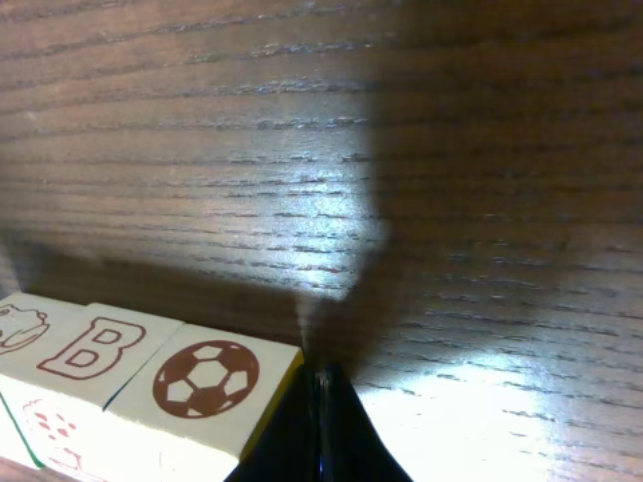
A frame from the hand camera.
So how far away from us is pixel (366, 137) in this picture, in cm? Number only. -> 7
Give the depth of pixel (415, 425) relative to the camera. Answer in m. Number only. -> 0.10
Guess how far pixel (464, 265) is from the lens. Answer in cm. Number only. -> 7
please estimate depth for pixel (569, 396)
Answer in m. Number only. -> 0.08
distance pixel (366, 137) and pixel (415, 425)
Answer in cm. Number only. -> 6
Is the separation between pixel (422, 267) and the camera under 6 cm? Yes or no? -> No
